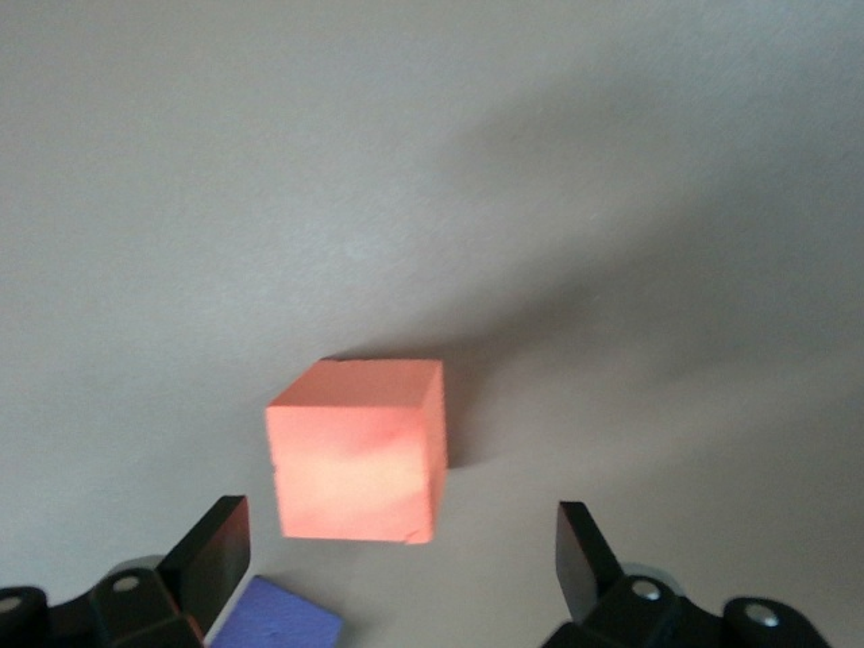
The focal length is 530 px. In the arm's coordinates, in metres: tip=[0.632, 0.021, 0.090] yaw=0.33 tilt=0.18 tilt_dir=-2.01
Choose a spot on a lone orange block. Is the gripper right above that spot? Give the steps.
Lone orange block: at (358, 450)
Spot straight below the gripper: (422, 469)
Gap right in the picture ≈ -0.025 m
Gap up in the picture ≈ 0.007 m
Picture right, in the arm's axes = (cos(yaw), sin(yaw)) = (cos(0.33), sin(0.33)) = (0.946, 0.324)
Picture up, in the arm's axes = (-sin(yaw), cos(yaw)) = (-0.324, 0.946)
Move = gap right × picture right + gap up × picture up = -0.025 × (0.946, 0.324) + 0.007 × (-0.324, 0.946) = (-0.026, -0.001) m
New position = tip + move = (0.632, 0.021) + (-0.026, -0.001) = (0.606, 0.020) m
Distance to move = √((-0.026)² + (-0.001)²) = 0.026 m
Lined up (within 0.02 m)? 0.026 ≥ 0.02, so no
